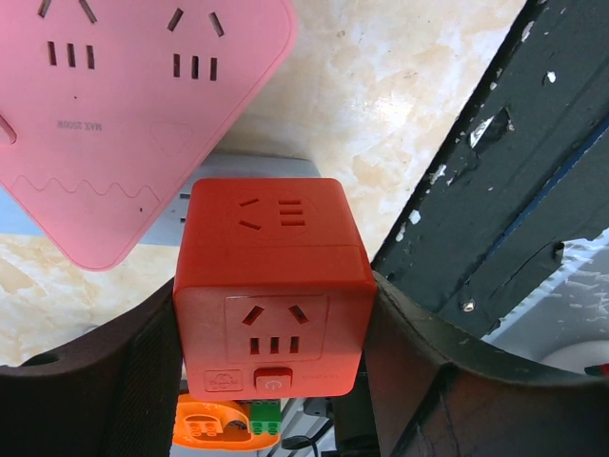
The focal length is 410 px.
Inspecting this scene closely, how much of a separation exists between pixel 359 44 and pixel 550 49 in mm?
81

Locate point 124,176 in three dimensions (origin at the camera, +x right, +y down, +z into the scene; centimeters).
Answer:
(-6.9, -2.0, 15.4)

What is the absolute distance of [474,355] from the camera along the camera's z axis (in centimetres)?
7.8

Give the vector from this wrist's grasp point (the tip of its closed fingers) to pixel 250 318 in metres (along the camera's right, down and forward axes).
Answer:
(-0.006, 0.007, -0.029)

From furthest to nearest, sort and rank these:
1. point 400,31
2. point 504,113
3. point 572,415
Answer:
point 504,113
point 400,31
point 572,415

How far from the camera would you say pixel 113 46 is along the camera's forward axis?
133 mm

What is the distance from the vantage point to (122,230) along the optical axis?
16.4 centimetres

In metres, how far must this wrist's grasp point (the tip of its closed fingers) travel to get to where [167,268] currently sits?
0.152

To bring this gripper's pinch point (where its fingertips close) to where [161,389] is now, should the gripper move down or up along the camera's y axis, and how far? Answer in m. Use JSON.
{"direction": "down", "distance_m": 0.021}

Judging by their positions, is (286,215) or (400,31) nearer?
(286,215)

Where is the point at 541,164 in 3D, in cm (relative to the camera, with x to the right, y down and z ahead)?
(12.4, -3.4, 22.1)

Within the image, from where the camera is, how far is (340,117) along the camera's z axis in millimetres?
199

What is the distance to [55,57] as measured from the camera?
0.437 ft

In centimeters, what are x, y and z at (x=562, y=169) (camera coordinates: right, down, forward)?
(13.5, -3.1, 22.2)

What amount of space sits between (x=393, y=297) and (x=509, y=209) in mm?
158

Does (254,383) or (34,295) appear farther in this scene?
(34,295)

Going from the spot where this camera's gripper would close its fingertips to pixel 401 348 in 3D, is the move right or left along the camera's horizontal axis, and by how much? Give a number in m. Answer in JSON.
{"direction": "right", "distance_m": 0.033}

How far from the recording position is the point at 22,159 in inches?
5.78

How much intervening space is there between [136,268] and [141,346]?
0.206 metres

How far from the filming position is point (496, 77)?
18.7 cm

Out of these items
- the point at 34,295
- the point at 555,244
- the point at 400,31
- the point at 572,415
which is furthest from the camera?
the point at 34,295

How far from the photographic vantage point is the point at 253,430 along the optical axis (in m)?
0.419

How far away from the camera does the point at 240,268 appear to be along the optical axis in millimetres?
118

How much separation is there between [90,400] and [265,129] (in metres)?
0.160

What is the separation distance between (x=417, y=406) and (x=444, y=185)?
0.530ft

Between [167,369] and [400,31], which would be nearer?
[167,369]

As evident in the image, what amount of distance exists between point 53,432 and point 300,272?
0.244ft
